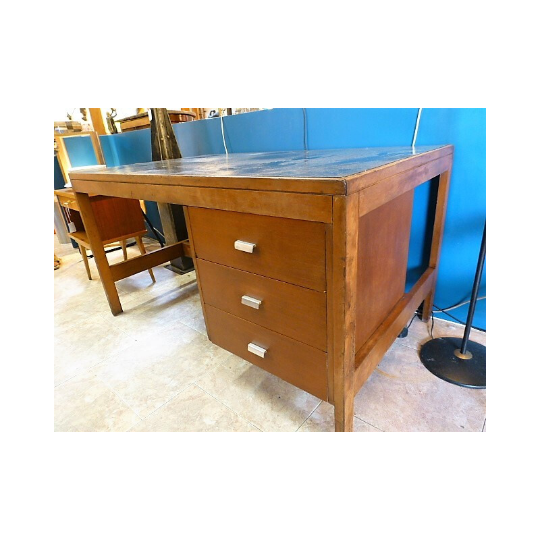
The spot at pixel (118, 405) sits 164.4 cm from the camera.
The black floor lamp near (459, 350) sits 174.4 cm from the camera.
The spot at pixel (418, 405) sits 150.7 cm from the camera.
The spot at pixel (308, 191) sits 104.3 cm from the camera.
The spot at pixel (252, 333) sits 141.8 cm from the camera.
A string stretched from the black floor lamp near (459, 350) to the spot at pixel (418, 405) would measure 39.9 cm.
